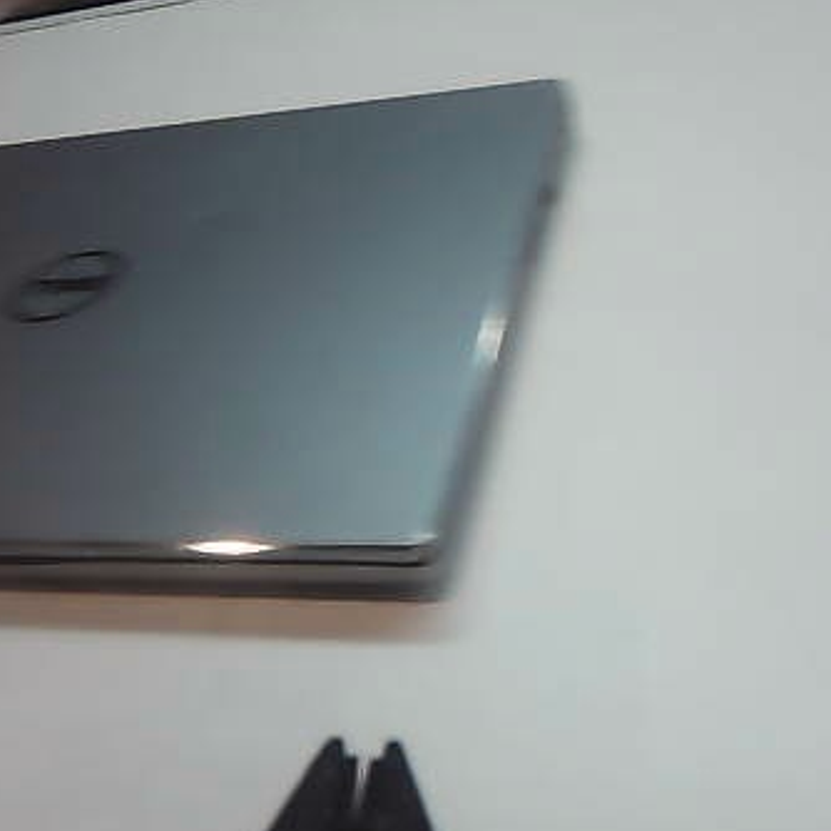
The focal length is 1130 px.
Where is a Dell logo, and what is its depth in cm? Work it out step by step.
Location: (78, 277)
Endpoints: (8, 314), (122, 257)
Size in pixels = sqrt((122 - 8)^2 + (314 - 257)^2) = 127 px
Physical size: about 4.2 cm
Distance = focal length * physical size / size in pixels = 1130 * 4.2 / 127 = 37.4 cm
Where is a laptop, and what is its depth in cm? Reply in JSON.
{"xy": [177, 357], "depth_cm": 33.9}
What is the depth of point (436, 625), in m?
0.26
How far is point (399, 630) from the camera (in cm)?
26.3
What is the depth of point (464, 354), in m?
0.31
